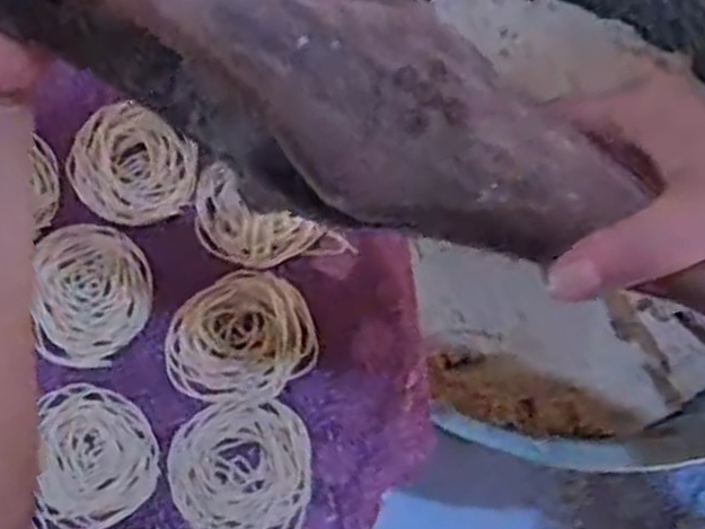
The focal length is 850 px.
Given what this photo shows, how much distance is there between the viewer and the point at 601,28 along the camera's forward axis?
708mm

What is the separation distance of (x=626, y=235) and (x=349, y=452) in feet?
0.63

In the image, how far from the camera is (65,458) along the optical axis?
40.4 cm

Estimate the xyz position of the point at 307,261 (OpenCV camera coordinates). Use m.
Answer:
(-0.026, -0.001, 0.464)

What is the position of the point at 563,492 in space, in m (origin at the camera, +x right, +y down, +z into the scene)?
(0.149, 0.167, 0.651)

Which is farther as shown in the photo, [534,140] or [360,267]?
[360,267]

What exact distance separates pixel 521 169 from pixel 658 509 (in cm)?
45.6

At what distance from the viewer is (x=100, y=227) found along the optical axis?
1.497 feet

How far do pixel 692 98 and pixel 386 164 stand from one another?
11.5 cm

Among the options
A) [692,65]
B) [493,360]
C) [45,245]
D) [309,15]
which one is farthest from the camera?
[692,65]

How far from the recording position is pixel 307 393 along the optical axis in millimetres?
440

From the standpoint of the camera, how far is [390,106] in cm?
26.9

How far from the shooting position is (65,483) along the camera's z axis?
15.79 inches

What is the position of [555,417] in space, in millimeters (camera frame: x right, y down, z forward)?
(130, 103, 596)

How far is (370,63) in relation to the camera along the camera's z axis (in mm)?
267

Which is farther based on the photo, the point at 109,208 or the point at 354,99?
the point at 109,208

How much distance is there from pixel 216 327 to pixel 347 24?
21.6 centimetres

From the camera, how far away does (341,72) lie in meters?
0.26

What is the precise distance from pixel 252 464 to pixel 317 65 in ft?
0.75

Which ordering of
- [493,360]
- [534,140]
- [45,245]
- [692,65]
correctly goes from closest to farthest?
[534,140] → [45,245] → [493,360] → [692,65]

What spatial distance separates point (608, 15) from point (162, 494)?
1.692ft

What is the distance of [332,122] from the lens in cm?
26.4

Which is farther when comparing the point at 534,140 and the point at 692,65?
the point at 692,65
